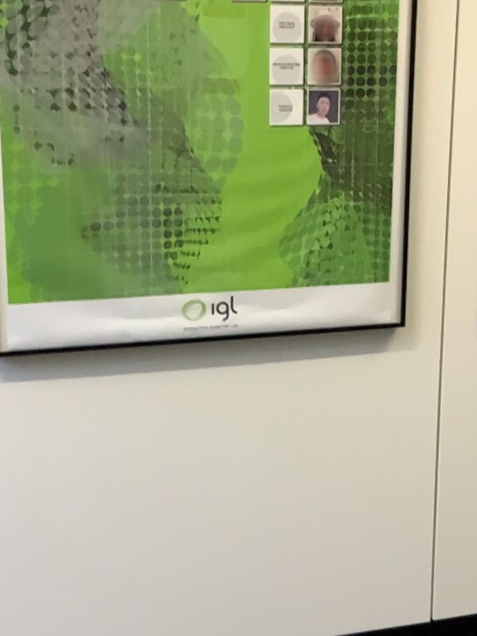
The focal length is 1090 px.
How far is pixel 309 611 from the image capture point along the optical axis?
262 centimetres

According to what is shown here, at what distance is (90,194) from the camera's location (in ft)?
7.23

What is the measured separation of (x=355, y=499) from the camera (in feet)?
8.44

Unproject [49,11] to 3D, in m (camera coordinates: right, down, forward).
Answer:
(-0.36, -0.59, 2.10)

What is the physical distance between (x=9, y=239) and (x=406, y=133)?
34.6 inches

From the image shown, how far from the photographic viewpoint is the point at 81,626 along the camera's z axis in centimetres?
247

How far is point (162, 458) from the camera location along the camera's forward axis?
2.42 m

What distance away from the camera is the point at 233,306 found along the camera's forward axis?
92.5 inches

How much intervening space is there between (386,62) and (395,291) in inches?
20.1

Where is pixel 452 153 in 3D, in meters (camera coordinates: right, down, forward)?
(0.48, -0.37, 2.43)

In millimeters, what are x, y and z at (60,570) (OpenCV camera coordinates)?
(-388, 551, 2418)

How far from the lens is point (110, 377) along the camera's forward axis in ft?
7.67

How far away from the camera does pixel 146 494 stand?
243 cm

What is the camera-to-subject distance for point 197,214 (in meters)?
2.28
